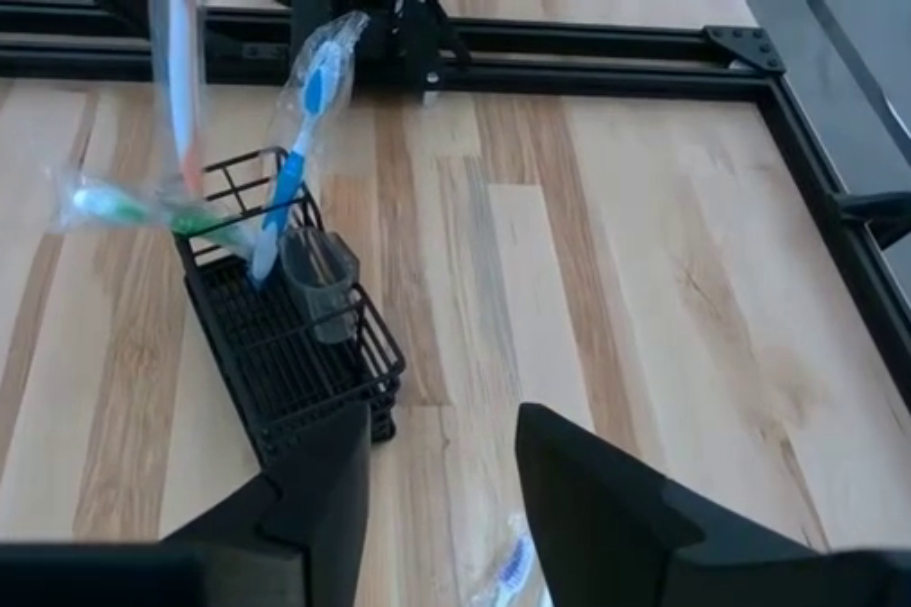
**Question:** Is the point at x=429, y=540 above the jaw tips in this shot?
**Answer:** no

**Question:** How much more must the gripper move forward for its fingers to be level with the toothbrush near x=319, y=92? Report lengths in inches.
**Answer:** 6.7 inches

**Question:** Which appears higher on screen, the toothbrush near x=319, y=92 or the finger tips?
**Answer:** the toothbrush near x=319, y=92

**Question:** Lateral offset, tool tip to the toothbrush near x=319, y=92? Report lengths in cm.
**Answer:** left: 4.0 centimeters

